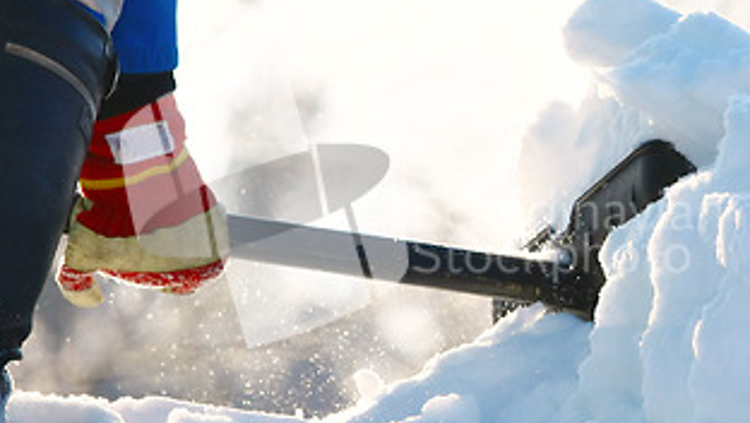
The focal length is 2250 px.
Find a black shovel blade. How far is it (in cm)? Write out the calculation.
Pixel: (606, 217)
Opposite edges: (498, 318), (671, 145)
Size in pixels = sqrt((671 - 498)^2 + (318 - 145)^2) = 245 px
True size ≈ 24.4 cm
Depth = focal length * true size / size in pixels = 2250 * 24.4 / 245 = 224.1 cm
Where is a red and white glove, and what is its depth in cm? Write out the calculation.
Pixel: (143, 210)
Opposite edges: (133, 284), (162, 97)
Size in pixels = sqrt((162 - 133)^2 + (284 - 97)^2) = 189 px
True size ≈ 15.8 cm
Depth = focal length * true size / size in pixels = 2250 * 15.8 / 189 = 188.1 cm
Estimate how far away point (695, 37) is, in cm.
211.0
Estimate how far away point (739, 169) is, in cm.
178.6
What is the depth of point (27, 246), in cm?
158.9
